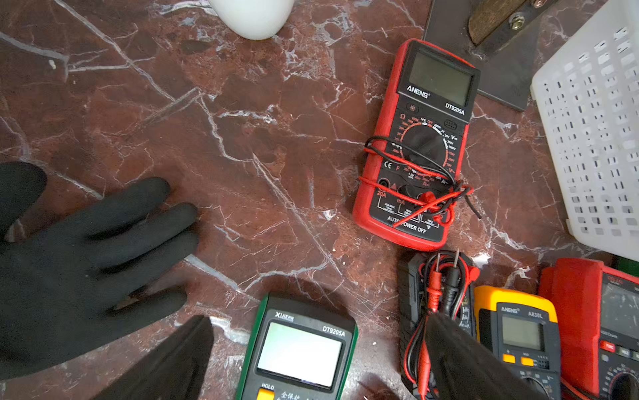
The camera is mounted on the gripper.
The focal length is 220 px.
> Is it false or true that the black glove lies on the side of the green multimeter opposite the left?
False
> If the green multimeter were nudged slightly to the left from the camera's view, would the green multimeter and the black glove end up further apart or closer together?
Closer together
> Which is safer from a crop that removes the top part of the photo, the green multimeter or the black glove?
The green multimeter
